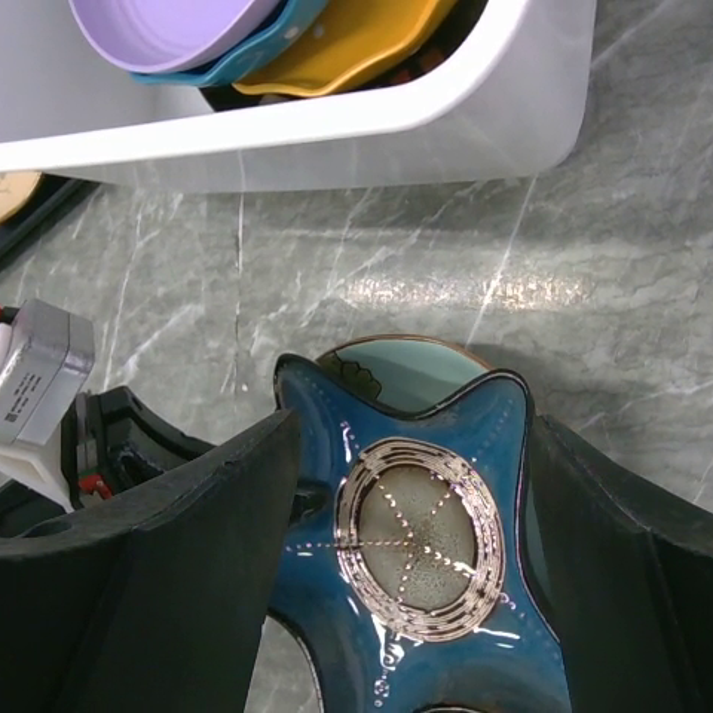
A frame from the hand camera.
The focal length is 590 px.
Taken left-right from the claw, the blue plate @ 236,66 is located 8.8 cm to the left.
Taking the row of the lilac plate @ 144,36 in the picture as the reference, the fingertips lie below it.
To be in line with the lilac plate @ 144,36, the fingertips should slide 14.8 cm to the left.
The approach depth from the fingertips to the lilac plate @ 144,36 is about 24.1 cm.
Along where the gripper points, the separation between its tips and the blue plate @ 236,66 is 19.7 cm.
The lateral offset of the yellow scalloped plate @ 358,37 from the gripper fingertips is 3.3 cm to the left.
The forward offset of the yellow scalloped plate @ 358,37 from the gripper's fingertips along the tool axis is 22.3 cm.
